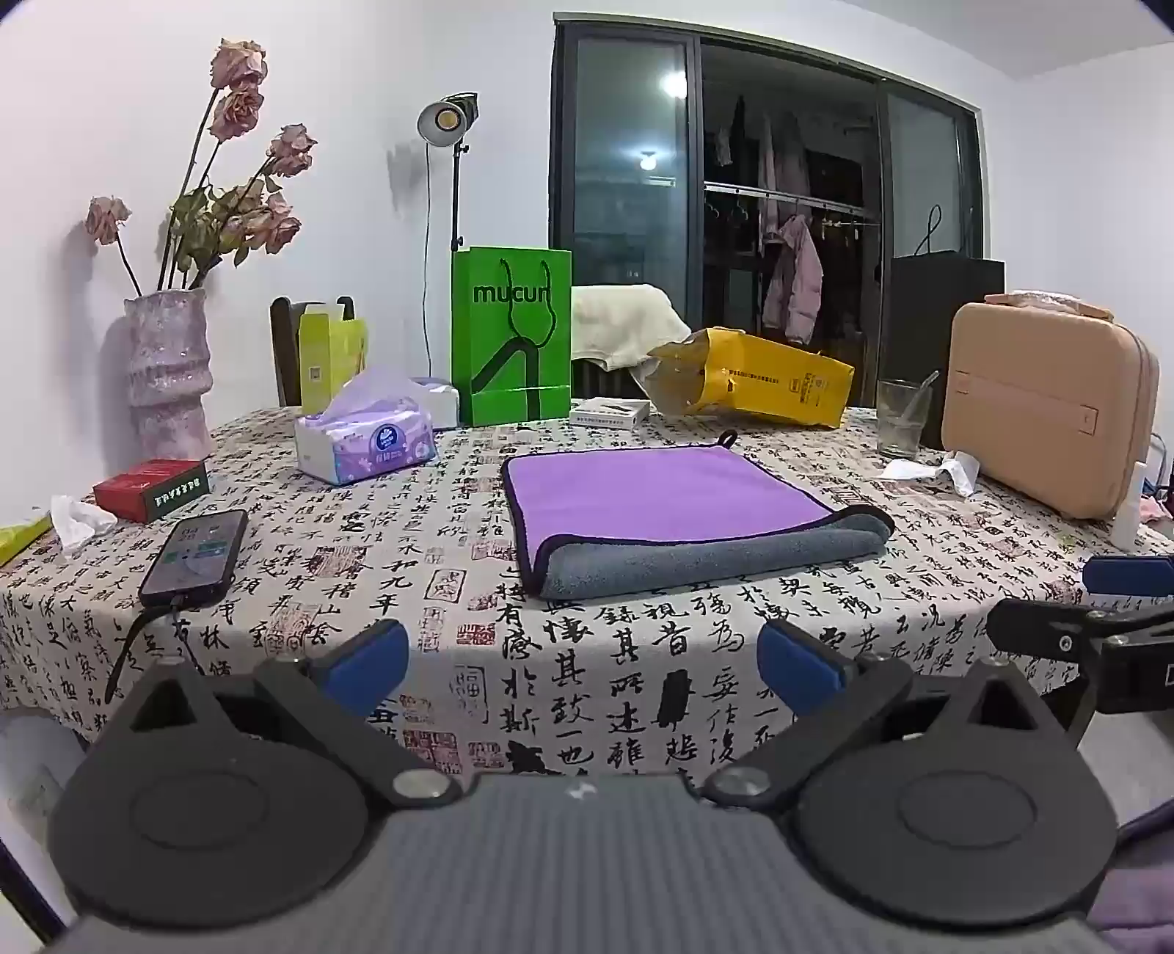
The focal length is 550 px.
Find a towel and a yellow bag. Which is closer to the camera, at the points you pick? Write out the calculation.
Towel: pixel (617, 323), depth ≈ 170.7 cm
Yellow bag: pixel (719, 365), depth ≈ 72.9 cm
Comparison: 72.9 < 170.7
Answer: yellow bag
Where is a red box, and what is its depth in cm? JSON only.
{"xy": [152, 488], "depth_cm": 43.0}
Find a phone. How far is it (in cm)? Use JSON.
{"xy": [193, 568], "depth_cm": 32.5}
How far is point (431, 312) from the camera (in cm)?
196.2
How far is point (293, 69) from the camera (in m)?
0.86
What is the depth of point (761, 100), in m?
2.95
